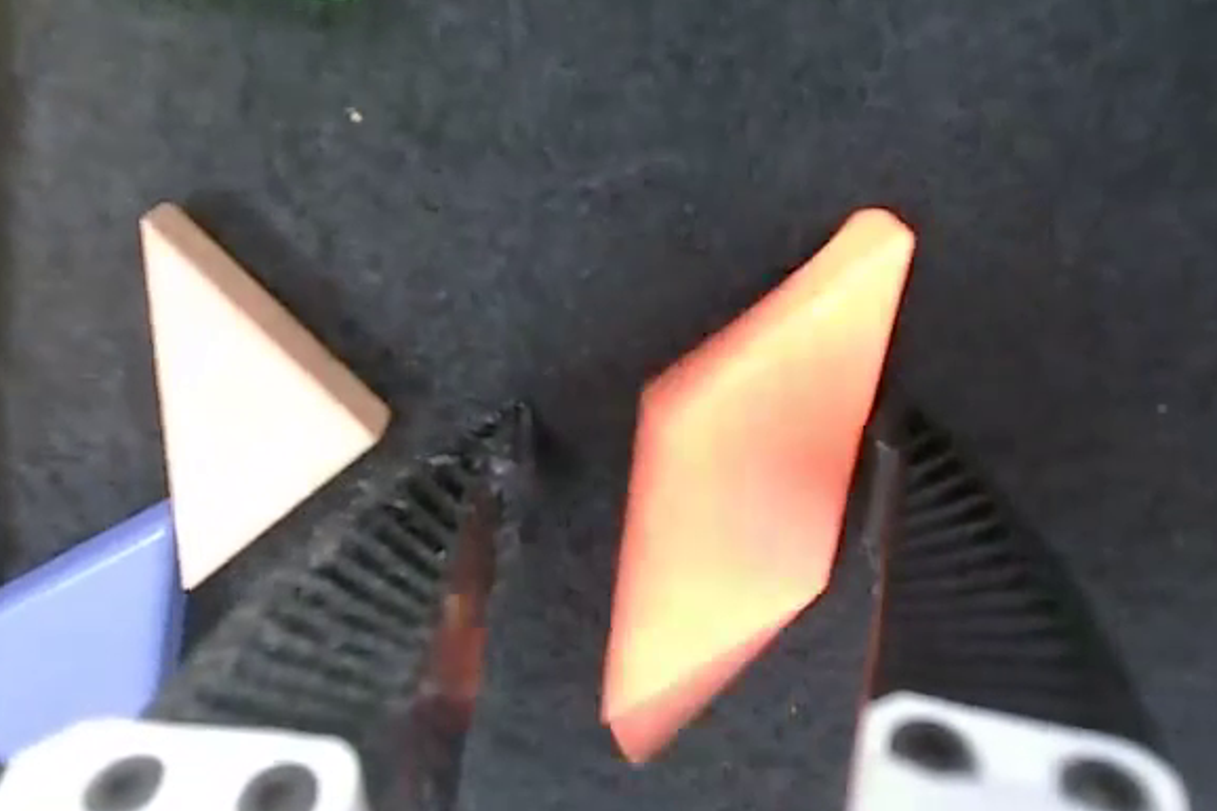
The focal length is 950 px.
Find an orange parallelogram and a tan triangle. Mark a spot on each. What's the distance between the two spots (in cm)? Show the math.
Orange parallelogram: pixel (748, 439), depth ≈ 11.4 cm
Tan triangle: pixel (266, 413), depth ≈ 11.2 cm
Gap in the image plane ≈ 5.7 cm
Depth gap = 11.4 − 11.2 = 0.2 cm
Distance = √(gap in the image plane² + depth gap²) = √(5.7² + 0.2²) = 5.7 cm
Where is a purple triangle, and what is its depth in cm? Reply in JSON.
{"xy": [74, 641], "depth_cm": 12.4}
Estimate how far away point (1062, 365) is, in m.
0.119
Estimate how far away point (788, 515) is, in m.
0.118
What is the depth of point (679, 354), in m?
0.119
